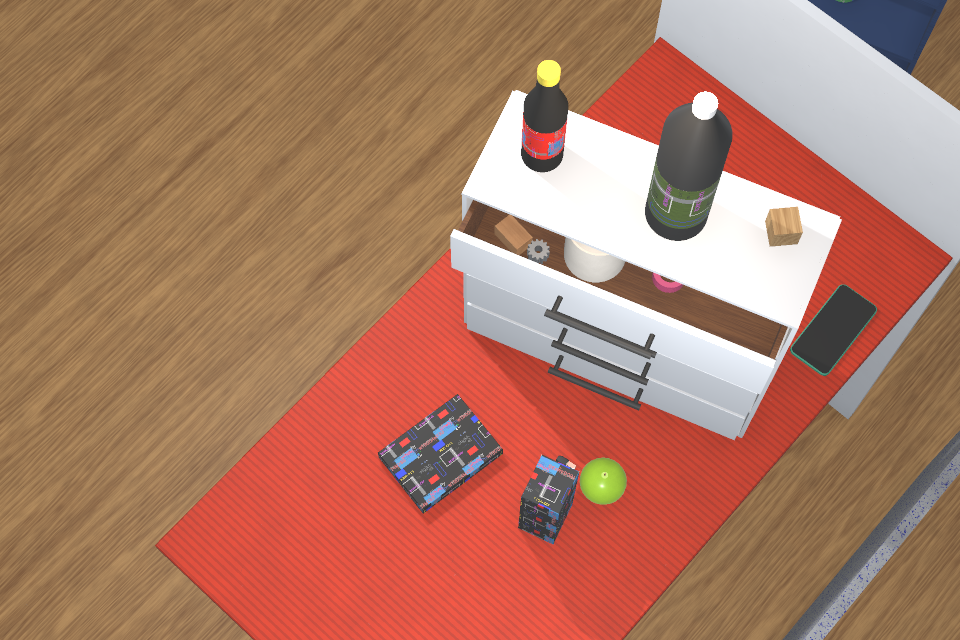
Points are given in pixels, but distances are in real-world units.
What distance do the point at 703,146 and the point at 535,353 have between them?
74.9cm

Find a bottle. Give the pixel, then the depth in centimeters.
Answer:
(688,168), 203.3 centimeters

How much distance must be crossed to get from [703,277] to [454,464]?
0.597m

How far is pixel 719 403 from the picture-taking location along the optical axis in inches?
99.31

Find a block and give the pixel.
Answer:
[783, 226]

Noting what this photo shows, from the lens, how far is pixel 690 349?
7.358ft

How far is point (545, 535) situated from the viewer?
8.383 feet

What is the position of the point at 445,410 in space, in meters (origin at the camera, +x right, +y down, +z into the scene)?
(-0.056, 0.148, 2.637)

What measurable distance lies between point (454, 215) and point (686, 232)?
5.233 ft

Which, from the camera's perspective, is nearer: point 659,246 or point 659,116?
point 659,246

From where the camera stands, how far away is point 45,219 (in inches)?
147.98

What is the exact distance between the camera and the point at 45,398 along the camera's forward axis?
359.8 cm

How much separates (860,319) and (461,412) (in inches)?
27.25

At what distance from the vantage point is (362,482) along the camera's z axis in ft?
8.602

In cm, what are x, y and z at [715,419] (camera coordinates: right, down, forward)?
(37.8, 16.0, 259.2)

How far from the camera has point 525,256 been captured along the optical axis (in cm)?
235.7

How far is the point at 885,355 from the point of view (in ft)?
10.576

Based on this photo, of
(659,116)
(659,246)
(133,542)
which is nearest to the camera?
(659,246)

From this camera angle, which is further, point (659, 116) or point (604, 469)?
point (659, 116)
